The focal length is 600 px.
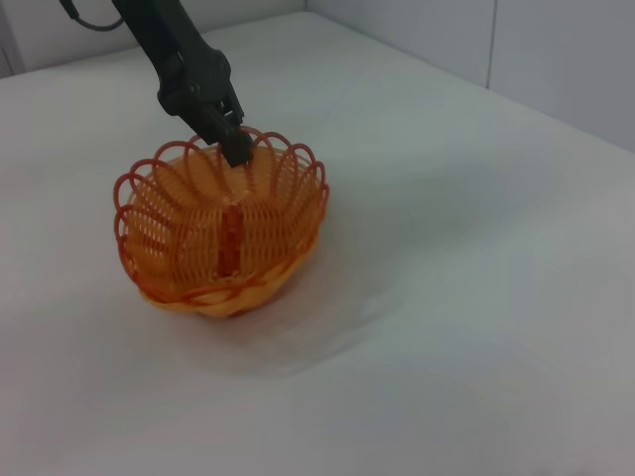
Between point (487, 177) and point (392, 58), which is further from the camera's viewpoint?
point (392, 58)

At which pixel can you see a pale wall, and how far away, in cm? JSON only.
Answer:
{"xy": [556, 59], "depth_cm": 55.4}

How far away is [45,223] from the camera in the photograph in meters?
0.501

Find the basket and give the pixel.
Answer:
(289, 198)

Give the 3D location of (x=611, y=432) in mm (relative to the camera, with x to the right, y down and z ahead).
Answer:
(145, 98, 306)

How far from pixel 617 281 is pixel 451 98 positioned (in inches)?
12.49

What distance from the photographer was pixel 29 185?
1.827 feet

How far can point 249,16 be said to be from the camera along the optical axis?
95.5 cm

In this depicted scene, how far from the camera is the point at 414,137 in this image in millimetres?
584

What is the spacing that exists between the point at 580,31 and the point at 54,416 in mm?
496

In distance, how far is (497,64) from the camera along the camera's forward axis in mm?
627

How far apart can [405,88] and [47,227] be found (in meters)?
0.405

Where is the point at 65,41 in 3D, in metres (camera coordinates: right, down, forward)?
(-0.352, -0.271, 0.829)

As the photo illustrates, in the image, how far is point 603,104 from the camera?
53.7 cm

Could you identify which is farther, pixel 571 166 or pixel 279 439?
pixel 571 166

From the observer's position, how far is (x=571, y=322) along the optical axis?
369mm

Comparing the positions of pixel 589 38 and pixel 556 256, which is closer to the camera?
pixel 556 256

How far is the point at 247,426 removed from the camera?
322 millimetres

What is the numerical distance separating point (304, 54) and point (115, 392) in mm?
575
